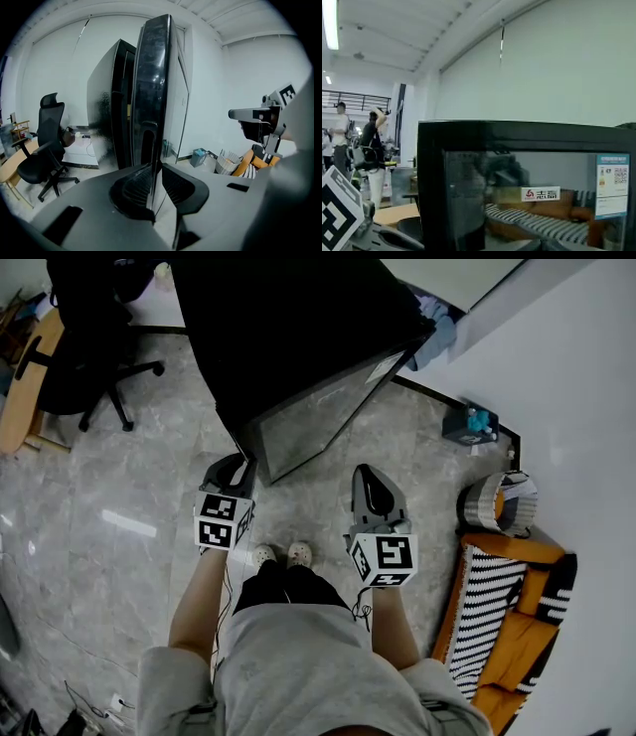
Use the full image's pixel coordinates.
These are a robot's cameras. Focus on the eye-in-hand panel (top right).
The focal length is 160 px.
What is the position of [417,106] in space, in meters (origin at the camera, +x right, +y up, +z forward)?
(-1.316, 0.426, 3.740)

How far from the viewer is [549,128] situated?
0.746 ft

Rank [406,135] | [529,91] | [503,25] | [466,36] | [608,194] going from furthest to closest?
[406,135], [466,36], [503,25], [529,91], [608,194]

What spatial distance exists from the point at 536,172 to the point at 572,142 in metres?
0.08

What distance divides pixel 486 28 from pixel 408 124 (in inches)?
124.66

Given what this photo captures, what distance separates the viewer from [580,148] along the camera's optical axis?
21.7cm

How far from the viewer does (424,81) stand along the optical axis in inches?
137.50

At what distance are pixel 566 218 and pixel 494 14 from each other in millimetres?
2208

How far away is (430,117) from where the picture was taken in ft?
10.73

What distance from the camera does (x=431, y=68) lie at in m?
3.34

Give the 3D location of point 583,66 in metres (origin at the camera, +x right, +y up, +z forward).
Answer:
(0.704, 0.470, 1.004)

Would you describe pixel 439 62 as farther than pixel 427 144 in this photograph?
Yes

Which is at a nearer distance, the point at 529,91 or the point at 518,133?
the point at 518,133

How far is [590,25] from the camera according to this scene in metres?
1.00

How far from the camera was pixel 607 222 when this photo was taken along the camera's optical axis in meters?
0.18

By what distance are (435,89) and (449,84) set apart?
59.3 cm

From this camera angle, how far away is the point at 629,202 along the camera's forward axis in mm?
170
